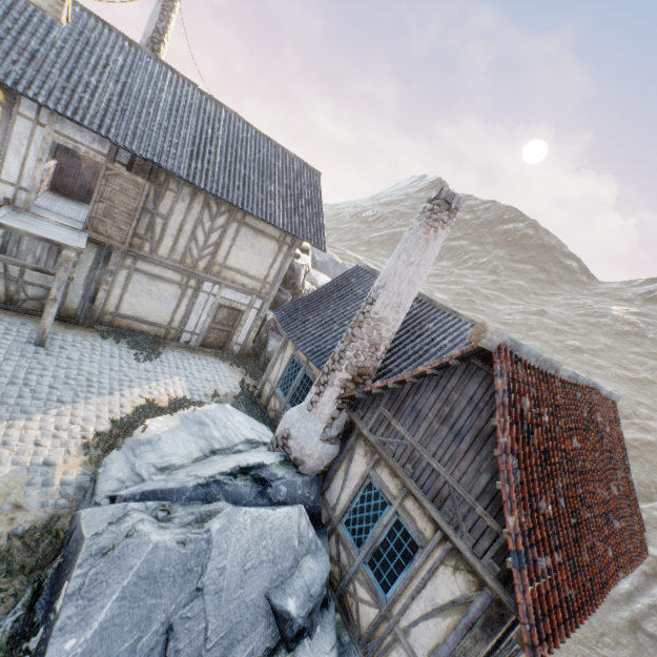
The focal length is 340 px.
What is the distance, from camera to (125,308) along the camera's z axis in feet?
38.5

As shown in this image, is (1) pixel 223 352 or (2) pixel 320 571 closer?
(2) pixel 320 571

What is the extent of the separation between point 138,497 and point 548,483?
6.69m

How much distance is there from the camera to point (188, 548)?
15.7ft

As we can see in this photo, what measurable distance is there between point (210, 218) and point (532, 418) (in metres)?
11.1

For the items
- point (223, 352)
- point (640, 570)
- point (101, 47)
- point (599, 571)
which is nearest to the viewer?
point (599, 571)

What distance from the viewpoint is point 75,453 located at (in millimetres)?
6934

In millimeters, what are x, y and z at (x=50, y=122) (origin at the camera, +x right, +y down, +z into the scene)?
(-7255, -5394, 8822)

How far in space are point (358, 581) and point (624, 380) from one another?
59508 millimetres

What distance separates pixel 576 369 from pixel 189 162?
55.4m

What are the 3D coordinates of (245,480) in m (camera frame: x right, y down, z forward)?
(-1.61, 2.96, 6.55)

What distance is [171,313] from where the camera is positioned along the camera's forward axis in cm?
1258

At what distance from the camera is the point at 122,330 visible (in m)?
11.9

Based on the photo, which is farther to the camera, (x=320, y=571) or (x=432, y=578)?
(x=320, y=571)

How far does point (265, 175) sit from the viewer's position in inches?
517

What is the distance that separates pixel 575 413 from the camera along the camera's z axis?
6.96 metres

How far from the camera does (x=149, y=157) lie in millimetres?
9742

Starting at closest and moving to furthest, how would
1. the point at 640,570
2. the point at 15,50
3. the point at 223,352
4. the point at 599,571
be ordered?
the point at 599,571, the point at 15,50, the point at 223,352, the point at 640,570

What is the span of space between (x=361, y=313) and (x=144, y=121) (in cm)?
899

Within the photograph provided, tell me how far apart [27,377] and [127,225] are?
5005 mm

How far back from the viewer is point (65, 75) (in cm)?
890

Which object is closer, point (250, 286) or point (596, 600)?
point (596, 600)

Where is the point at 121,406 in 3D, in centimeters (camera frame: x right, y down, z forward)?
(-538, 202, 877)
